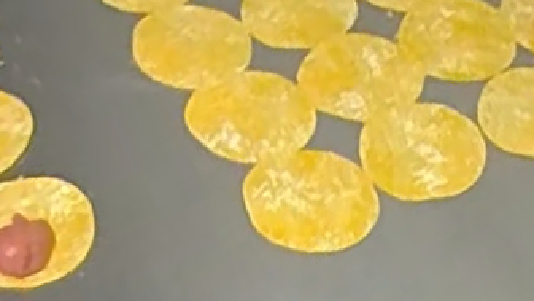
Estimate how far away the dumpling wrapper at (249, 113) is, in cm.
70.5
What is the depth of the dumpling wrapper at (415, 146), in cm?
69.0
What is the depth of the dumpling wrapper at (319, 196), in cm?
66.8
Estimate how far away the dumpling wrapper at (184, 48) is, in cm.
74.1
